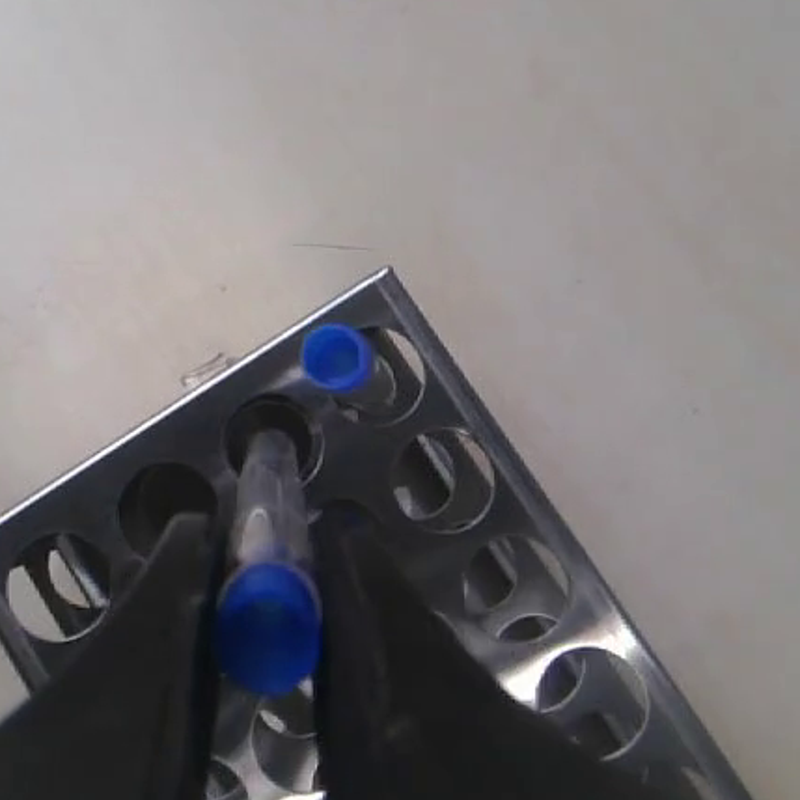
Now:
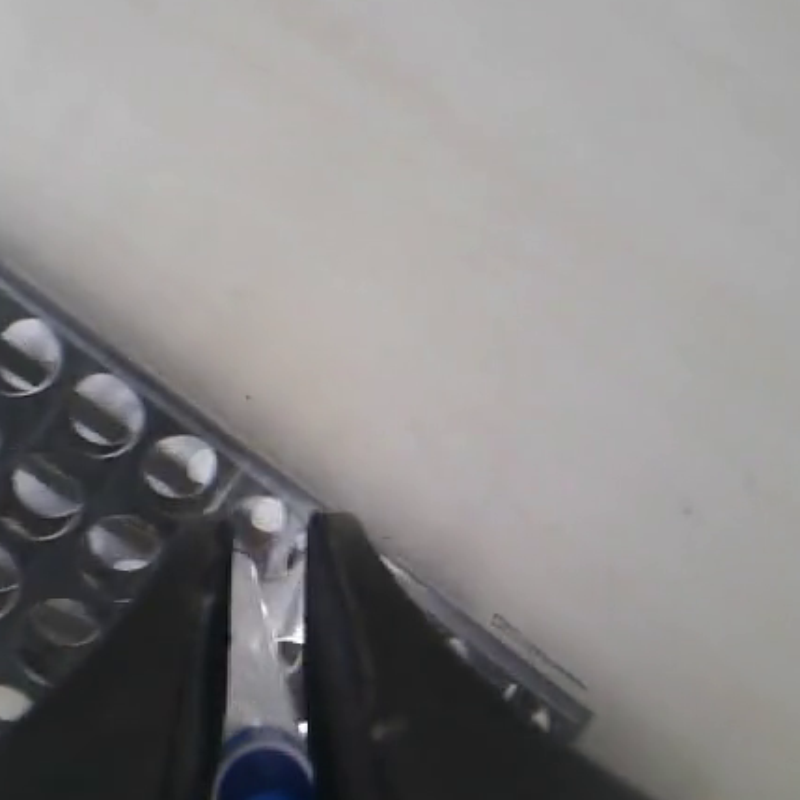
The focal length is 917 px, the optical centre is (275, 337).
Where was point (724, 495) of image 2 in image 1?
out of view
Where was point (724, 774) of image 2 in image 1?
out of view
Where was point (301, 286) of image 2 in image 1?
[781, 632]
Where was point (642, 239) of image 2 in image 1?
out of view
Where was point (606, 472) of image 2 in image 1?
out of view
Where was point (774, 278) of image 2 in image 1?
out of view
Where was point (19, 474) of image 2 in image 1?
out of view
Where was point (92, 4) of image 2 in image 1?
[630, 245]
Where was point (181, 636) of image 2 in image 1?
on the gripper
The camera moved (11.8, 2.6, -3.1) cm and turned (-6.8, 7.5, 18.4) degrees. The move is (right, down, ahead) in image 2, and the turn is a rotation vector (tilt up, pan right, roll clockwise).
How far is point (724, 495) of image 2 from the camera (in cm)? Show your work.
In image 1: out of view, so can't triangulate
Depth ≈ 33.9 cm
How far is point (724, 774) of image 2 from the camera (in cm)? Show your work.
In image 1: out of view, so can't triangulate
Depth ≈ 33.4 cm
